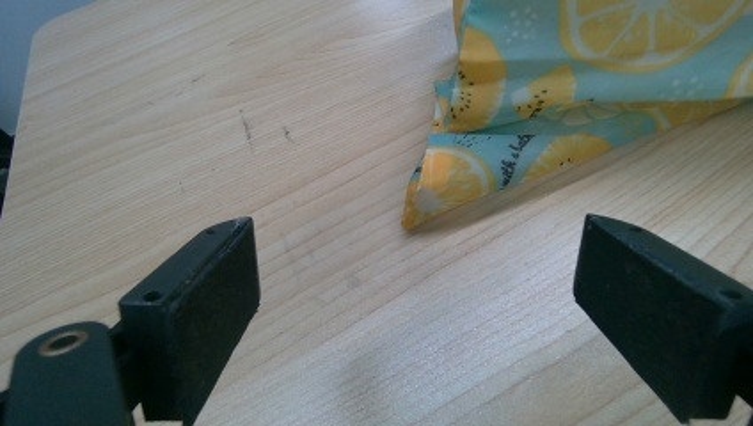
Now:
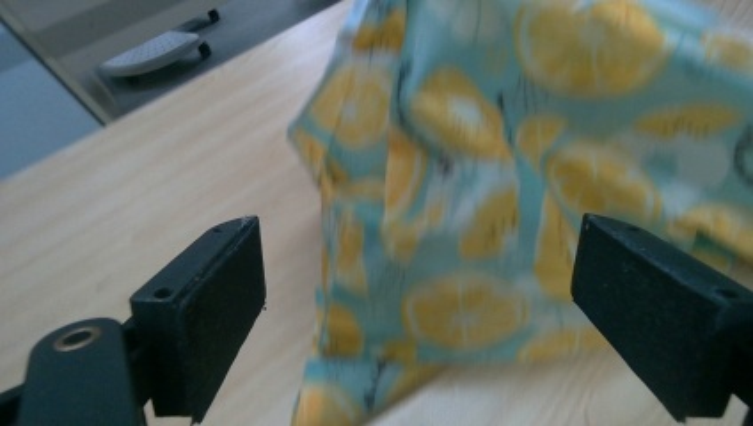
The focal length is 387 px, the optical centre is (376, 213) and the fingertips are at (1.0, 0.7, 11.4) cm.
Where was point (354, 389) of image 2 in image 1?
[491, 158]
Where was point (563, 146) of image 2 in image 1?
out of view
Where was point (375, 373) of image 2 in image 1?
[517, 143]
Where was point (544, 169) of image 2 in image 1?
out of view
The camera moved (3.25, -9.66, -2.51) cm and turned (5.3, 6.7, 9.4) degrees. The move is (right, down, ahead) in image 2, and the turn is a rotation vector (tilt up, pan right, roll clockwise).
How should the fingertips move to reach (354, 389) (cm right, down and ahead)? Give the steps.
Match in image 1: (491, 158)
Lens distortion: small
With the camera's turn undone = (491, 158) rotated by (-5.3, -6.7, -9.4) degrees = (435, 181)
Parallax in y = 181 - 389 = -208 px
Pixels from centre = 181 - 213 = -32 px
Depth = (focal length * move down - pixels from centre * move ahead) / parallax = (387 * (-9.66) - (-32) * (-2.51)) / (-208) = (-3738.42 - 80.32) / (-208) = -3818.74 / (-208) = 18.4 cm
Right of the camera = (x - centre x) * depth / focal length = (354 - 376) * 18.4 / 387 = -1.0 cm
Down from the camera = (y - centre y) * depth / focal length = (389 - 213) * 18.4 / 387 = 8.4 cm
From the fingertips = (right, down, depth) - fingertips = (-1.0, 8.4, 18.4) - (1.0, 0.7, 11.4) = (-2.0, 7.7, 7.0) cm
Between the fingers? no
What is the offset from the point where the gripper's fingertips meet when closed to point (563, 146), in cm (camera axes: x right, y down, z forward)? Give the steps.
Match in image 1: out of view, so can't triangulate
Depth by eye: about 18.9 cm
Right of the camera = (x - centre x) * depth / focal length = (563 - 376) * 18.9 / 387 = 9.1 cm
Down from the camera = (y - centre y) * depth / focal length = (146 - 213) * 18.9 / 387 = -3.3 cm
From the fingertips = (right, down, depth) - fingertips = (9.1, -3.3, 18.9) - (1.0, 0.7, 11.4) = (8.1, -4.0, 7.5) cm
Between the fingers? no
